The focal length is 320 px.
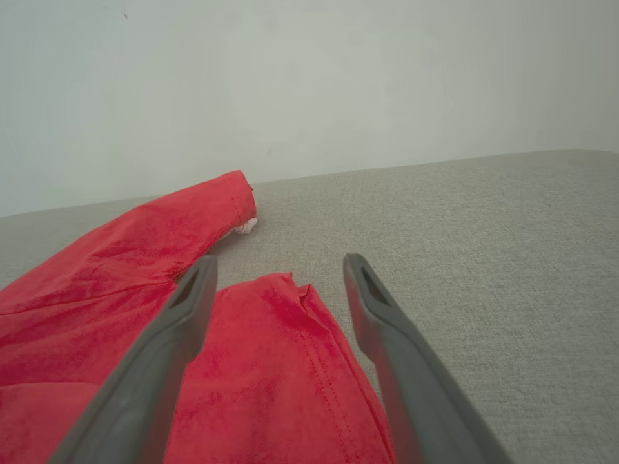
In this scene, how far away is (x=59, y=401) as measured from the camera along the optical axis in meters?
0.16

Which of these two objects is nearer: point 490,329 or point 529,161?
point 490,329

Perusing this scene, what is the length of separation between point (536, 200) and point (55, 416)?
1.314 ft

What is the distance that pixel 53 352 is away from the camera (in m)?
0.19

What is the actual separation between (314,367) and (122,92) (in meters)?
0.61

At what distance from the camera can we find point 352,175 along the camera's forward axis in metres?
0.42

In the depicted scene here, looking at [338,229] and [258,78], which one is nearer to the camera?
[338,229]

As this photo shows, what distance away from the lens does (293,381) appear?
0.17 metres

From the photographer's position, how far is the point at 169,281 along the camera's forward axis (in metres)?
0.23

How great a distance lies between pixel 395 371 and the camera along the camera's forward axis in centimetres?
7.1

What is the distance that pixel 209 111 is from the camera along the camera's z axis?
57.1 cm

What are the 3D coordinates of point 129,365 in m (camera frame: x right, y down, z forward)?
(-0.039, 0.029, 0.065)

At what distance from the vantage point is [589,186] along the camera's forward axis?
0.32 metres

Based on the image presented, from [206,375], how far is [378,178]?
0.978 feet

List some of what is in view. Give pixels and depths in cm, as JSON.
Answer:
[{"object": "garment", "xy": [111, 322], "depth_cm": 20.1}]

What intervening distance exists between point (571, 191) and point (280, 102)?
0.43 meters

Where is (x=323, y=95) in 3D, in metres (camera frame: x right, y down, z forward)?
(0.023, -0.228, 0.548)

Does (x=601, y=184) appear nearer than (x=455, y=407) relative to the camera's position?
No
